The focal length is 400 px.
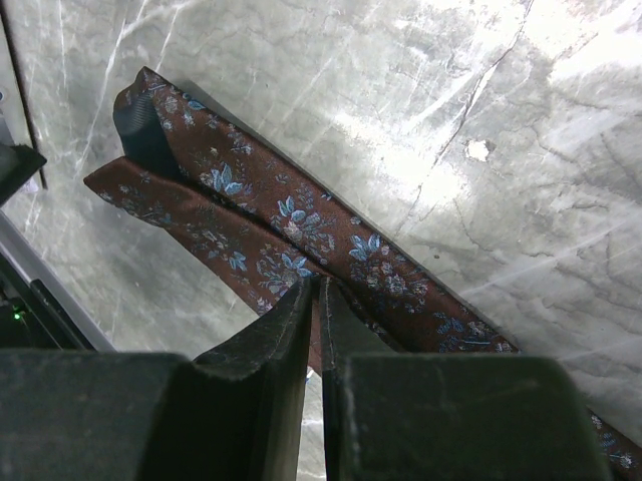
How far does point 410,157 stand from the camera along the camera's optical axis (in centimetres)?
12.3

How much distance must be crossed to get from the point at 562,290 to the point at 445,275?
0.03 m

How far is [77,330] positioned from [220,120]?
0.877ft

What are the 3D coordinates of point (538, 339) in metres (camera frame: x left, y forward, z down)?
(-0.062, 0.116, 0.030)

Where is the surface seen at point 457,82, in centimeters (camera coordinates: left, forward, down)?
(-3.6, 10.9, -4.3)

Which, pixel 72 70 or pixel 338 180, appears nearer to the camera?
pixel 338 180

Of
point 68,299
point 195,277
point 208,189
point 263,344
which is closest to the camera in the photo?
point 263,344

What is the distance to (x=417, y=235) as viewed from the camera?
0.13 meters

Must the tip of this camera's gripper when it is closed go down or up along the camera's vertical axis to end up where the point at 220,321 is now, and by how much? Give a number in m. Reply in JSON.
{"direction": "down", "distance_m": 0.025}

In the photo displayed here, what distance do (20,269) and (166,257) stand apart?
24.5cm

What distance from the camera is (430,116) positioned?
0.12m

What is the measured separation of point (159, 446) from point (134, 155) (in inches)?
6.77

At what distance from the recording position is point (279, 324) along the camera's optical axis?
0.323ft

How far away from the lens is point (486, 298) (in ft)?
0.40

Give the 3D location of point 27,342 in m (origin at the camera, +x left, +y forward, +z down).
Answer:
(0.261, 0.337, 0.090)

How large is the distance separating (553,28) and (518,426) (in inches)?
3.87

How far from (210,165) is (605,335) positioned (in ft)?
0.48

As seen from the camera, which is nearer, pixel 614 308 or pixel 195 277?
pixel 614 308

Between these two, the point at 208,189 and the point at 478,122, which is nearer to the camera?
the point at 478,122

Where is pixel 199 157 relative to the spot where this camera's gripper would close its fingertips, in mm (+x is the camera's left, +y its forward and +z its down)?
(49, 15, -52)

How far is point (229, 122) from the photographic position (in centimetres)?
15.5

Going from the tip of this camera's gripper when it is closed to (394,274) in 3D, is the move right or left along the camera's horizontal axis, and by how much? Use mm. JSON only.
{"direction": "right", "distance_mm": 28}

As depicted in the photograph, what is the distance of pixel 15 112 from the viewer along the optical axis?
0.848ft

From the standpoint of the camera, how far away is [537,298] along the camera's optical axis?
0.11 m

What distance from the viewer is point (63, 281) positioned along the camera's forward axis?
1.038ft

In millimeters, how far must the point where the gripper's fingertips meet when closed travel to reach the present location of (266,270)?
25

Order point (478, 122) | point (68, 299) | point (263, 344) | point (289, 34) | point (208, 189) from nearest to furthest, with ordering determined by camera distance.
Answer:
point (263, 344) → point (478, 122) → point (289, 34) → point (208, 189) → point (68, 299)
